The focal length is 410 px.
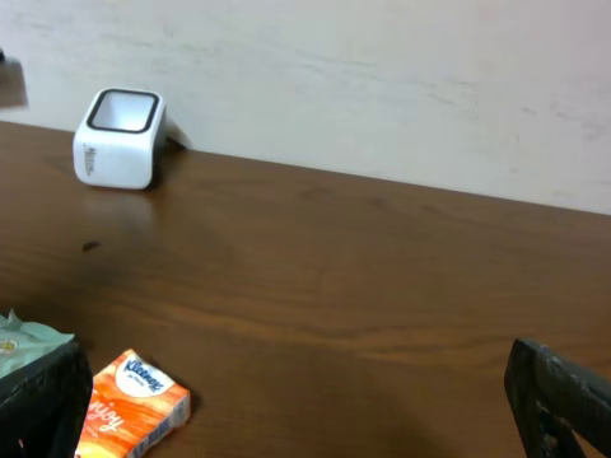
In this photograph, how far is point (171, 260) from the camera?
1.245 feet

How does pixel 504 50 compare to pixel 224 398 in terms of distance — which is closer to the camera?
pixel 224 398

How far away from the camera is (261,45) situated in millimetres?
523

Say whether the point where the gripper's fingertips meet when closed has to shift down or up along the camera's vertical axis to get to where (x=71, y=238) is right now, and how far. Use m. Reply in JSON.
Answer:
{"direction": "up", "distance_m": 0.025}

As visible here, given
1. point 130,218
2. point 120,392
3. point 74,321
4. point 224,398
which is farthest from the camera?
point 130,218

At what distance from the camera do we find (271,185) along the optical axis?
1.773ft

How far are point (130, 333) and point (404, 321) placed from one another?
22.0cm

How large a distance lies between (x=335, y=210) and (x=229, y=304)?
0.211m

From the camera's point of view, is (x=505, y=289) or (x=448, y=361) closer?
(x=448, y=361)

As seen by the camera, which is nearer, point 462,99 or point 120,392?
point 120,392

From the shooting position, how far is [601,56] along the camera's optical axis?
50.5 centimetres

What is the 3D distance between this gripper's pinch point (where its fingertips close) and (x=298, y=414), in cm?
19.1

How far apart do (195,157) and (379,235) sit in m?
0.286

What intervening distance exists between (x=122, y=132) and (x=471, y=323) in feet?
1.349

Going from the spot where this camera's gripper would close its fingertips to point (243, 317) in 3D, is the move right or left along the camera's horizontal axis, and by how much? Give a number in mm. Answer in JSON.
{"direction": "left", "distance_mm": 46}

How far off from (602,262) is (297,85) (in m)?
0.429

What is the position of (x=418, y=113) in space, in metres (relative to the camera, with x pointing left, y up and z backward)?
(-0.149, 0.153, -0.553)

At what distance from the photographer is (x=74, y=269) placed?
13.75 inches

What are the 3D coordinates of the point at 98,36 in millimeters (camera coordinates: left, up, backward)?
(273, 255, -531)

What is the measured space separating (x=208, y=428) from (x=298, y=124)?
0.422 meters

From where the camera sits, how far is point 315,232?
457mm

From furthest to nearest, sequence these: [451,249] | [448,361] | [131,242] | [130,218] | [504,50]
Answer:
[504,50]
[451,249]
[130,218]
[131,242]
[448,361]

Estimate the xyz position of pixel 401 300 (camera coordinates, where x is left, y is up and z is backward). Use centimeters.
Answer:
(-8.7, -6.5, -37.9)

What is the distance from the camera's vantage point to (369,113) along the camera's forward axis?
55.7 centimetres

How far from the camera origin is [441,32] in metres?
0.502

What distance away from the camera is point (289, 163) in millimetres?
601

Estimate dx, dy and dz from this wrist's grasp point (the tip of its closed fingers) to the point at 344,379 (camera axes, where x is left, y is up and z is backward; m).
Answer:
(-0.031, -0.073, -0.199)
